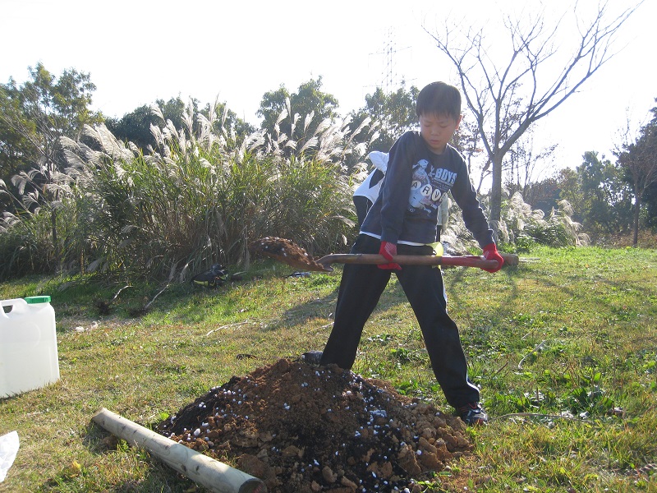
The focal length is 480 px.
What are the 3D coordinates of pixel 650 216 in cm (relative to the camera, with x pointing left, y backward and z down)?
(-1422, -2130, -133)

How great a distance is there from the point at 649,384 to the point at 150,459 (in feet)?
8.99

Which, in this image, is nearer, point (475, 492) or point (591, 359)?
point (475, 492)

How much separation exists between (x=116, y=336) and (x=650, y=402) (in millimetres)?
4709

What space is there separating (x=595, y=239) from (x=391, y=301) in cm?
2290

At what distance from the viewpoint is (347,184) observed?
8.98 meters

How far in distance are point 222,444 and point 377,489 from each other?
744 mm

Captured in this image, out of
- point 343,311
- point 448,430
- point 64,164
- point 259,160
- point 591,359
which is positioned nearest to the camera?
point 448,430

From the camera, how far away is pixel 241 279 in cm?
720

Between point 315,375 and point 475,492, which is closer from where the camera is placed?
point 475,492

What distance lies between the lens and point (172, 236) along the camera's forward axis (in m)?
7.58

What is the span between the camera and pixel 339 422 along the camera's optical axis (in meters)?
2.30

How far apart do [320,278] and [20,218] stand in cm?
775

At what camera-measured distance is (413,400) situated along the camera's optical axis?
271cm

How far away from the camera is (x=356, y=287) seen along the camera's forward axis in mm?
2793

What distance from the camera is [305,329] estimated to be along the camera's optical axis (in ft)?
15.6

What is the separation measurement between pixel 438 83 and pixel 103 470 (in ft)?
8.31

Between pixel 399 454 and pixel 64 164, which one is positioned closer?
pixel 399 454

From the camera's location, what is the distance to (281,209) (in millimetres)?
8109

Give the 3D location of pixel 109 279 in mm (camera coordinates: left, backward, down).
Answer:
(3455, -7602, 525)

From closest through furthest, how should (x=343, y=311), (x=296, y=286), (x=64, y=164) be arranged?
(x=343, y=311)
(x=296, y=286)
(x=64, y=164)

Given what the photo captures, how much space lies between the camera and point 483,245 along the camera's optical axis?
9.64ft

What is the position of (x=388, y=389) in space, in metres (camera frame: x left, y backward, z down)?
(-0.35, -2.79, 0.83)
